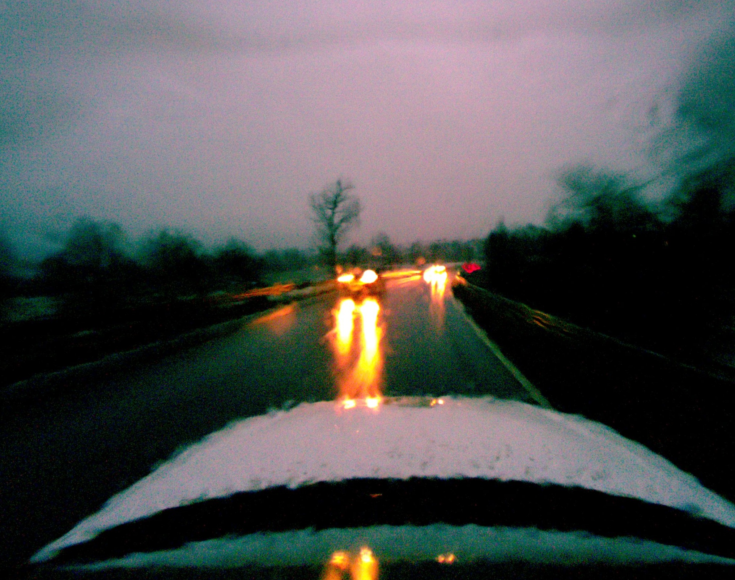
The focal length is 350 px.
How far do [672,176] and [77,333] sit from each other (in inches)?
469

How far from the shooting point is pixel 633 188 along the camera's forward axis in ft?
31.2

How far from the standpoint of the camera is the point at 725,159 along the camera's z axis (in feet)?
19.9

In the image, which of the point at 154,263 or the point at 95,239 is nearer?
the point at 154,263

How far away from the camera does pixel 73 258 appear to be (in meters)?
41.2

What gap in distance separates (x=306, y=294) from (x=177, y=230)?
788 cm

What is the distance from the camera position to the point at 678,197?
5.91m

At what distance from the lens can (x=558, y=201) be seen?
1199 centimetres

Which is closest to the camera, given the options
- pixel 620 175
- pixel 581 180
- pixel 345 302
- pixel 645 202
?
pixel 645 202

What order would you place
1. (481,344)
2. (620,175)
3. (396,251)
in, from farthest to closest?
(396,251), (620,175), (481,344)

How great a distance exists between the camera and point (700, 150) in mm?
6224

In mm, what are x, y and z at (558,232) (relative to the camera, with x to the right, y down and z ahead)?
(7378, -2184, 12659)

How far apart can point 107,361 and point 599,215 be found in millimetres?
13222

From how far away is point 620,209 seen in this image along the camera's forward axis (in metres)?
8.60

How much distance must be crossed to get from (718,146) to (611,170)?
18.0 ft

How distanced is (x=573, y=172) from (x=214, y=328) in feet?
38.1

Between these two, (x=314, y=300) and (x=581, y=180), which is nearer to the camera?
(x=581, y=180)

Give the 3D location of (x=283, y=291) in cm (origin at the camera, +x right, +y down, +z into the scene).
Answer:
(-346, 1, 1540)

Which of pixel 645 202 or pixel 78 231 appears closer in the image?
pixel 645 202

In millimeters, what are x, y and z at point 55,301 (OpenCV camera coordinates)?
(-31269, 982, 39571)

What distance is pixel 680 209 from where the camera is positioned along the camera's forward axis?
6327 millimetres

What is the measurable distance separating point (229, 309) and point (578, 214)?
1242 centimetres

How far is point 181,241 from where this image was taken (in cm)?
2048
